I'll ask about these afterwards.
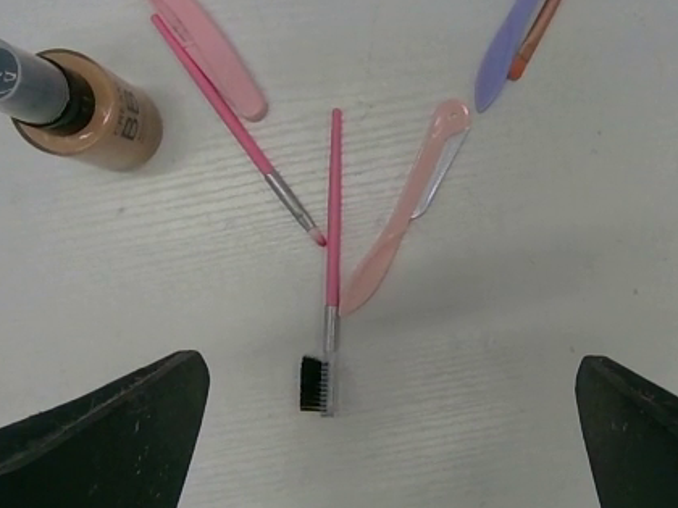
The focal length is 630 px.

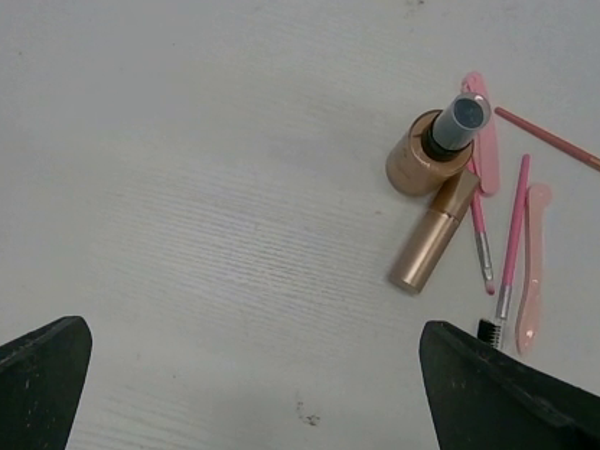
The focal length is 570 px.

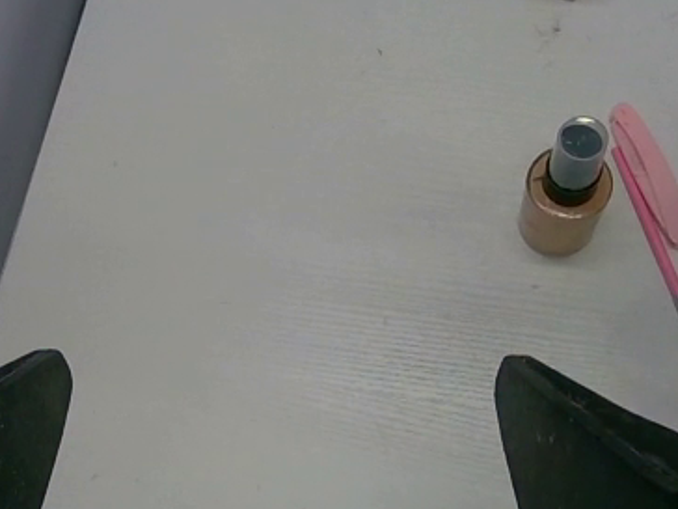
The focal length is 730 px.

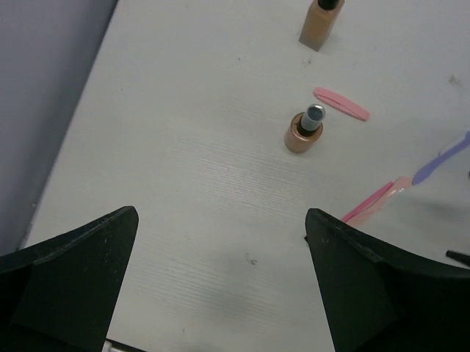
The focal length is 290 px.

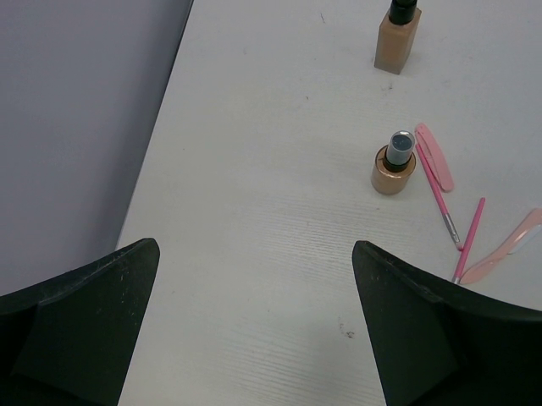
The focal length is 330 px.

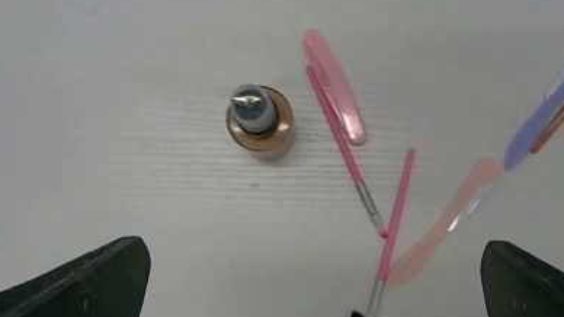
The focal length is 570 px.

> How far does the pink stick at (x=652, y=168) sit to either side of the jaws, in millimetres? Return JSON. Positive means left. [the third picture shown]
{"left_mm": -172}
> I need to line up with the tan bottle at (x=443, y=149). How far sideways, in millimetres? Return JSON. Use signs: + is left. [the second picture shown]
{"left_mm": -89}
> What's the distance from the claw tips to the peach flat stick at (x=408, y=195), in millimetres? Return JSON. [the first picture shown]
{"result_mm": 140}
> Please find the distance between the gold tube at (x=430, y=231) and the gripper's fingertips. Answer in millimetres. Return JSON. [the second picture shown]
{"result_mm": 205}
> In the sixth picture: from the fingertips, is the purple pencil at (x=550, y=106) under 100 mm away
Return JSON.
{"result": false}
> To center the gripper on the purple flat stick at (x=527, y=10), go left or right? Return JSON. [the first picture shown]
{"result": "right"}
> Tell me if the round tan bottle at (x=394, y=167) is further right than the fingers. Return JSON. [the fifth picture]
{"result": true}
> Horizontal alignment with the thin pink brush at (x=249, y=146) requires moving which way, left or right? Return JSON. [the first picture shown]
{"result": "left"}
